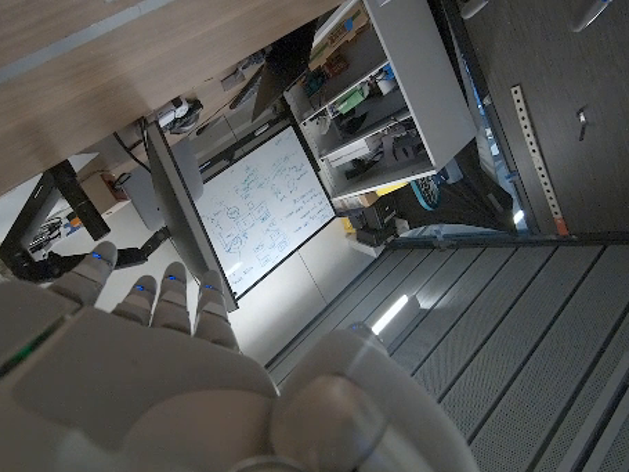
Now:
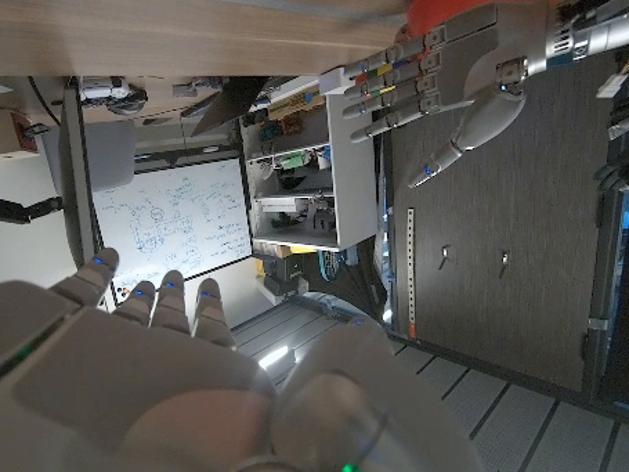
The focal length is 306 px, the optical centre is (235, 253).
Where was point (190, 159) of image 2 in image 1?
[245, 148]
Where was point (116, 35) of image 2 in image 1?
[183, 50]
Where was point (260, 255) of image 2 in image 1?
[344, 212]
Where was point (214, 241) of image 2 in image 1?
[294, 217]
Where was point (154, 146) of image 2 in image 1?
[209, 151]
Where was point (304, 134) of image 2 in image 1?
[353, 67]
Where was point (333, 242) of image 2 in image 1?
[426, 166]
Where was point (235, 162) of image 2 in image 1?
[289, 130]
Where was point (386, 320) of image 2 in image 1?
[519, 226]
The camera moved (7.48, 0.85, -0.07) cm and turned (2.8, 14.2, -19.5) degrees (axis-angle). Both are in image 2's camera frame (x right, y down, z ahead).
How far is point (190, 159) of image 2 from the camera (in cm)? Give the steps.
In image 1: (245, 148)
Lens distortion: small, but non-square pixels can throw off triangulation
Depth: about 228.0 cm
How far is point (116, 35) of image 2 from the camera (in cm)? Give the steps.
In image 1: (183, 50)
Lens distortion: small, but non-square pixels can throw off triangulation
Depth: about 41.5 cm
